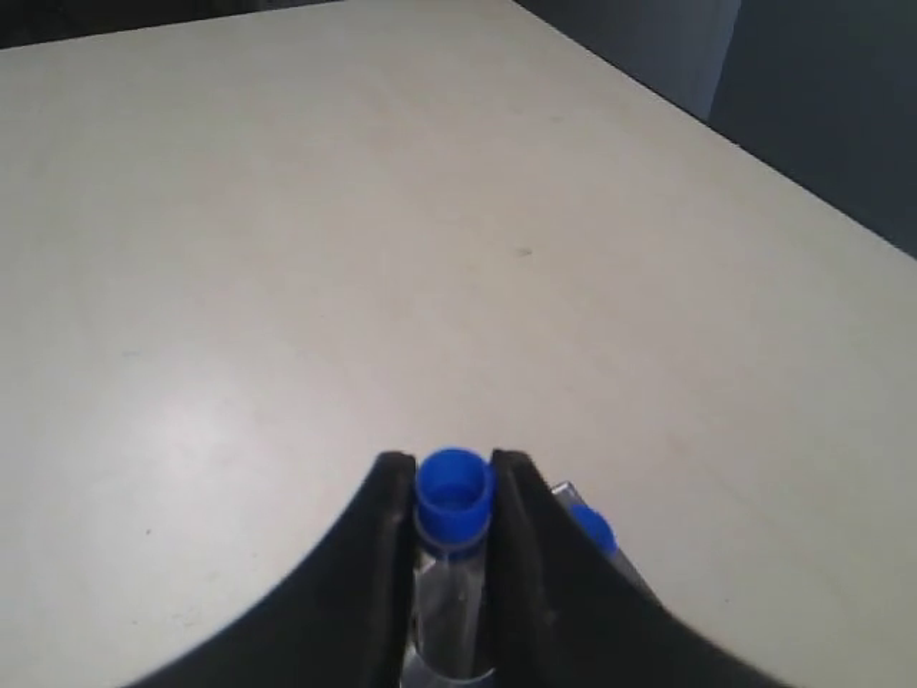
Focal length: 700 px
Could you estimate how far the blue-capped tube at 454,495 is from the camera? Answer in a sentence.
The distance between the camera and the blue-capped tube at 454,495 comes out to 0.11 m.
